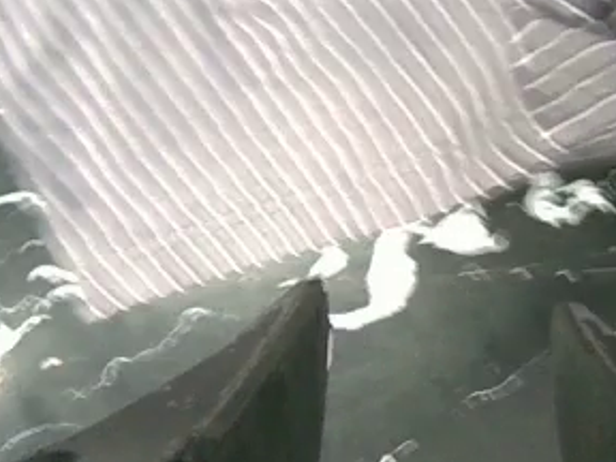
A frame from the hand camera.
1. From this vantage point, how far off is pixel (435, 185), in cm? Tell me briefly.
Estimated at 25.7cm.
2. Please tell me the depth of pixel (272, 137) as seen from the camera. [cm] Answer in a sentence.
The depth is 26.4cm.
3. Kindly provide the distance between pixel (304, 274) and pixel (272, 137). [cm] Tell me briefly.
Around 4.5cm, point to point.
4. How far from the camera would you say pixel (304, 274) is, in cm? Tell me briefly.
Somewhere near 27.4cm.
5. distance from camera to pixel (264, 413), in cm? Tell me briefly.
Approximately 10.4cm.
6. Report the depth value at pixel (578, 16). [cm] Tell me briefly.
Looks like 23.4cm.
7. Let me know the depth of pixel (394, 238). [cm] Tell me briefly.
About 26.4cm.
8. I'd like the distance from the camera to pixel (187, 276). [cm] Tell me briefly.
28.3cm.
